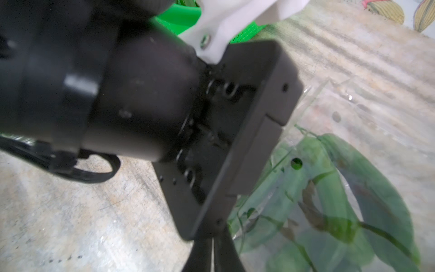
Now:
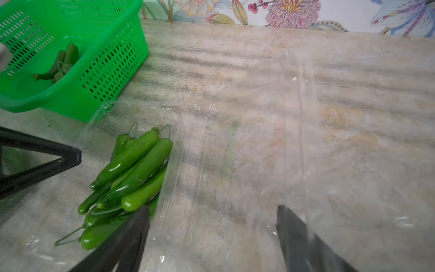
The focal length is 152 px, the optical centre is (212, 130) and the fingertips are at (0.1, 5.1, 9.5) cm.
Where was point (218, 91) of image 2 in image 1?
[371, 104]
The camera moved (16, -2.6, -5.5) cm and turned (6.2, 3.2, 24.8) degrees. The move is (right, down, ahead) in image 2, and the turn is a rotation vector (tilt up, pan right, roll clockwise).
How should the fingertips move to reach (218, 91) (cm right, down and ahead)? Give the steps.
Same point in image 1: (371, 104)
Lens distortion: small
Without the rotation = (371, 104) rotated by (-6.2, -3.2, -24.8) degrees = (330, 64)
Parallax in x = 330 - 218 = 112 px
Pixels from centre = 330 - 212 = 118 px
Depth = (focal length * move right - pixels from centre * move ahead) / parallax = (152 * 16 - 118 * (-5.5)) / 112 = (2432 - (-649)) / 112 = 3081 / 112 = 27.5 cm
Right of the camera ≈ 1.0 cm
Down from the camera ≈ -6.6 cm
From the fingertips = (right, down, depth) - fingertips = (1.0, -6.6, 27.5) - (0.1, 5.1, 9.5) = (0.9, -11.7, 18.0) cm
Between the fingers? no
